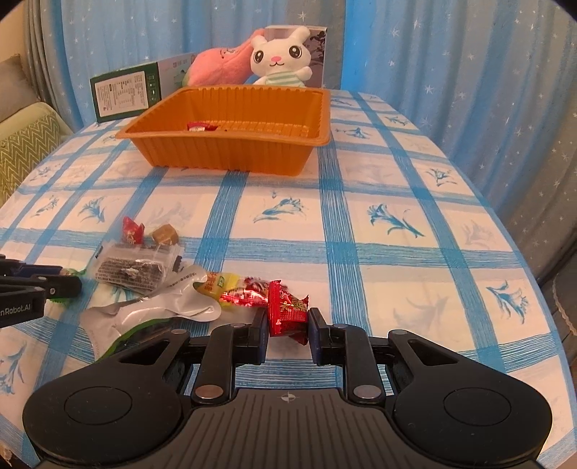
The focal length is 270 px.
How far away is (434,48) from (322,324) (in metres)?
0.842

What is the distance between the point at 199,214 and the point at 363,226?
0.171 meters

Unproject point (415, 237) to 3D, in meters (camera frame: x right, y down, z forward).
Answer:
(0.133, -0.013, 0.260)

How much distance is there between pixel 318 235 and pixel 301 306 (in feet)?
0.410

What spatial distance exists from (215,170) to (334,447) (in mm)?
342

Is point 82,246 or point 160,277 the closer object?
point 160,277

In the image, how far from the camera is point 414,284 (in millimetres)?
217

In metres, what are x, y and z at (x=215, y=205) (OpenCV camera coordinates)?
(-0.079, -0.048, 0.284)

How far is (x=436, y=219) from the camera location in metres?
0.282

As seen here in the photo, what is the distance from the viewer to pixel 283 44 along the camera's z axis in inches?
16.62

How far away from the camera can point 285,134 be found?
411mm

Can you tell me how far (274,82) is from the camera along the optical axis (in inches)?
18.16

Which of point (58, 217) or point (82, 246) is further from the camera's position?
point (58, 217)

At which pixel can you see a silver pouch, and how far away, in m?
(159, 307), 0.172 m

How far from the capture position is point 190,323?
0.185 meters

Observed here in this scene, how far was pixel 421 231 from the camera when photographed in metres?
0.267

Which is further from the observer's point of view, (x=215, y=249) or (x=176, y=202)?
(x=176, y=202)

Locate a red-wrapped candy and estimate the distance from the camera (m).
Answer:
[289, 312], 0.135 m

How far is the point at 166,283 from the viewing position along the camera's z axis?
7.59 inches
